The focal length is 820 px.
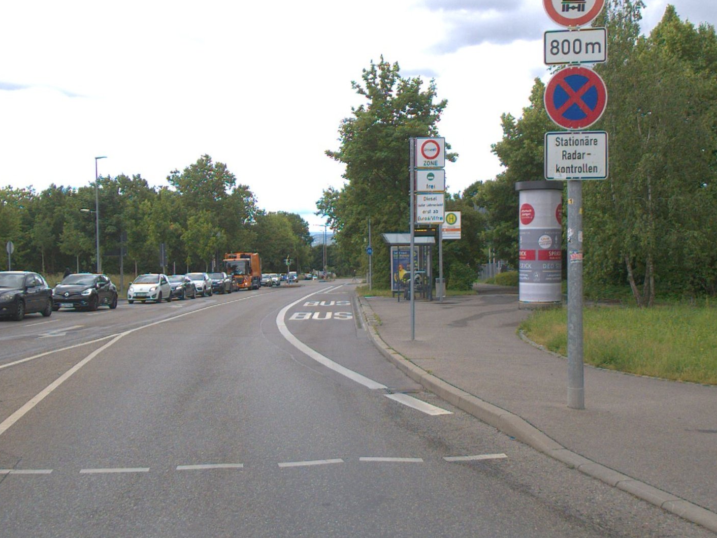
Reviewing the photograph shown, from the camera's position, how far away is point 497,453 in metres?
6.98

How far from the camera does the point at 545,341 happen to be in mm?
16157

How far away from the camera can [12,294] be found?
24.3 metres

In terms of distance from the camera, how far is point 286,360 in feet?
45.3

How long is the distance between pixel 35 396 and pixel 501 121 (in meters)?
37.5

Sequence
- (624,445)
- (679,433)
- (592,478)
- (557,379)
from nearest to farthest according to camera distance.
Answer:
(592,478) < (624,445) < (679,433) < (557,379)

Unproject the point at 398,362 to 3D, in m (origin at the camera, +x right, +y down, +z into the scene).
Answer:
(0.64, 1.44, 13.20)

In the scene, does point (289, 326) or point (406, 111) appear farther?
point (406, 111)

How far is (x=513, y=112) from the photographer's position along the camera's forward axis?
145 feet

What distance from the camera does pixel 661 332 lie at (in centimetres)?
1531

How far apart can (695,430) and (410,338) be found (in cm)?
955

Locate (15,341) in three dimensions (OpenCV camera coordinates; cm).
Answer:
(-728, 147, 1721)

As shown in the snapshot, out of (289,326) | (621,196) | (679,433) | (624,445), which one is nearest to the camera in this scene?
(624,445)

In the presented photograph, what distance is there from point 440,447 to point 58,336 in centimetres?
1369

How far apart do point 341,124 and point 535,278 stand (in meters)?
18.3

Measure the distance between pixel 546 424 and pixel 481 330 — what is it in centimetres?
1152

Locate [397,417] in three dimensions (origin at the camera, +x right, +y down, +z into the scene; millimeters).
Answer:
(405, 1470, 8546)

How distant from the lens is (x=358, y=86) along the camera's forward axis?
42.0m

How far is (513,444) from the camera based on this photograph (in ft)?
23.8

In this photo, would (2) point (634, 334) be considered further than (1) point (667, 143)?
No

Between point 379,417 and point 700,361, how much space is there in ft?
17.9

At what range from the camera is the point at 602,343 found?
43.0 feet

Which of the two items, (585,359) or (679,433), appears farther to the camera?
(585,359)
